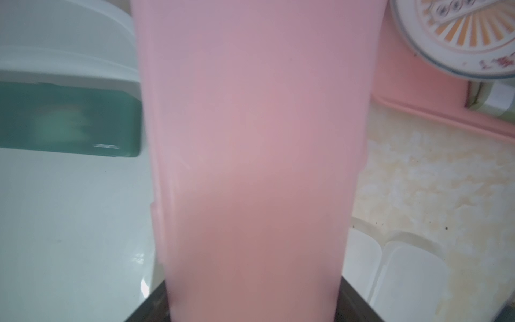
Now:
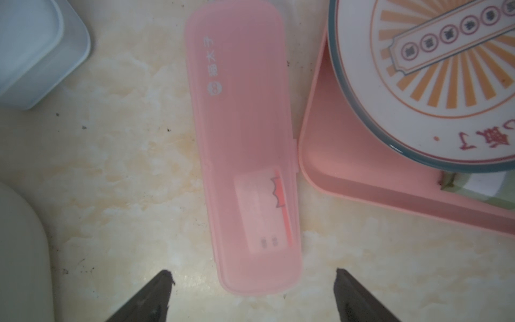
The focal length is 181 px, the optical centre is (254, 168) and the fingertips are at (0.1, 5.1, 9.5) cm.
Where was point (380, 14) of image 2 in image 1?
out of view
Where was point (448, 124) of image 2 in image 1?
[473, 54]
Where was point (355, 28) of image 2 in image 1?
out of view
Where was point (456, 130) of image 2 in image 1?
[478, 59]
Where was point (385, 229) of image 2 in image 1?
[426, 141]
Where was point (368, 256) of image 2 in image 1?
[413, 162]
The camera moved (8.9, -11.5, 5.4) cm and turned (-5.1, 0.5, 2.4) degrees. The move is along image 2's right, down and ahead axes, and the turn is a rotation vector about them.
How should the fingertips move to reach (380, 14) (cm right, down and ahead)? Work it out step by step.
Same point in image 1: out of view, so can't triangulate
Estimated depth: about 13.1 cm
Right of the camera: about 9.2 cm
Down from the camera: about -10.5 cm
From the fingertips = (right, down, depth) - fingertips = (9.2, -10.5, 13.1) - (0.1, 5.1, 9.5) = (9.1, -15.6, 3.6) cm
Is that point where the fingertips would close? no
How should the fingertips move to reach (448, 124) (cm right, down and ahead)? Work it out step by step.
Same point in image 1: (473, 54)
Lens distortion: small, but non-square pixels can throw off triangulation
Estimated depth: about 13.9 cm
Right of the camera: about 15.0 cm
Down from the camera: about -3.2 cm
From the fingertips = (right, down, depth) - fingertips = (15.0, -3.2, 13.9) - (0.1, 5.1, 9.5) = (14.9, -8.3, 4.4) cm
Is that point where the fingertips would close? no
